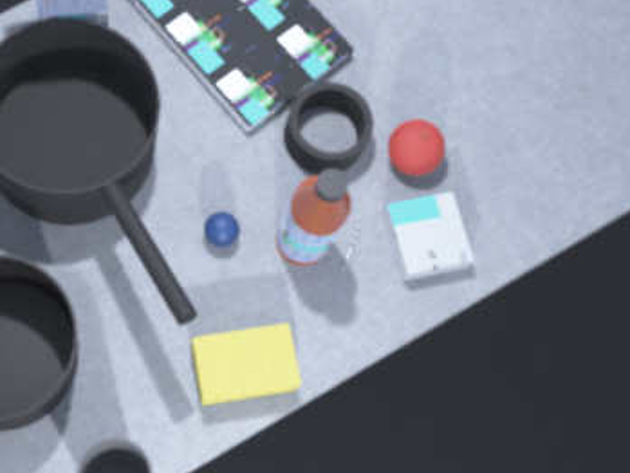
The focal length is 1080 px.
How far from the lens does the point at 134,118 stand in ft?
4.013

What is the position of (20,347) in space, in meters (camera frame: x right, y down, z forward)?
(-0.313, 0.119, 1.123)

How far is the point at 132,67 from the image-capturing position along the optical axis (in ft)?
3.840

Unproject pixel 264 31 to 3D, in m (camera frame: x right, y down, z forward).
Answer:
(-0.059, -0.239, 1.261)

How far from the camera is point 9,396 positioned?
1.106 meters

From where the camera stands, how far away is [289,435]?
192.1cm

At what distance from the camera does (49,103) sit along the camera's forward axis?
1211 mm

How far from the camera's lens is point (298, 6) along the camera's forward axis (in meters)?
1.278

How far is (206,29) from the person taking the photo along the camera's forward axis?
1249 millimetres

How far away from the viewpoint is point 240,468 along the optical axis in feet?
6.198

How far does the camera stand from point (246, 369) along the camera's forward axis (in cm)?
112.4
